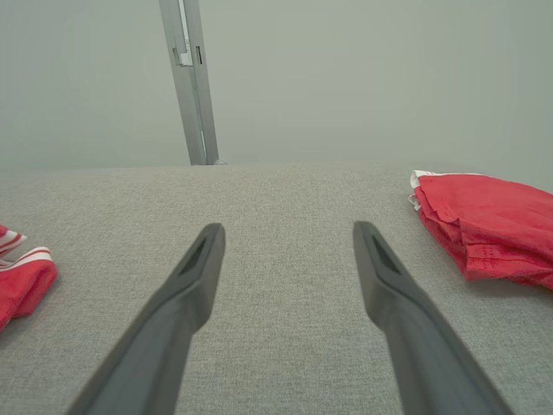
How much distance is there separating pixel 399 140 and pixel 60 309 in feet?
2.305

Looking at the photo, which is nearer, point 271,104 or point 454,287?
point 454,287

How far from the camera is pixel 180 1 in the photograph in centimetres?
56.7

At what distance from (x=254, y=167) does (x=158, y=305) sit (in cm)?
37.8

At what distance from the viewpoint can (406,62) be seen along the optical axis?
644mm

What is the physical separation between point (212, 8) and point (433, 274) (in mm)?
577

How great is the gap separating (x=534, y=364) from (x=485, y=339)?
0.031 meters

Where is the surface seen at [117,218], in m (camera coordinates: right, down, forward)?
(-0.172, 0.012, 0.345)

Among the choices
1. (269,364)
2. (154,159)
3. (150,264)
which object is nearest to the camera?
(269,364)

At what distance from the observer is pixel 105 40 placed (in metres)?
0.593

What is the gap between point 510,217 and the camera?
264 mm

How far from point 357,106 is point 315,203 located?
409 mm

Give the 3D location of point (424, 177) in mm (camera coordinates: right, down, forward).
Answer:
(162, -32, 351)

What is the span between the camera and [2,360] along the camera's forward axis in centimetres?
21.2

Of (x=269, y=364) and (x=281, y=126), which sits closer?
(x=269, y=364)

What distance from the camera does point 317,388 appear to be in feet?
0.639

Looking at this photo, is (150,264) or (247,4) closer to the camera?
(150,264)

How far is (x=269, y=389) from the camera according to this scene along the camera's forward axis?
0.641 ft

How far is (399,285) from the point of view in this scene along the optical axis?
0.082 meters

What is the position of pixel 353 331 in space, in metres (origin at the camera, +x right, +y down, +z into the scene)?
(0.054, 0.087, 0.224)

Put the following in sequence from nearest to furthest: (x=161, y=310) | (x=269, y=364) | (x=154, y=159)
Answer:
(x=161, y=310), (x=269, y=364), (x=154, y=159)

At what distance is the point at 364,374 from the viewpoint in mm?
200

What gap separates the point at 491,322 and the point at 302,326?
13.8 centimetres
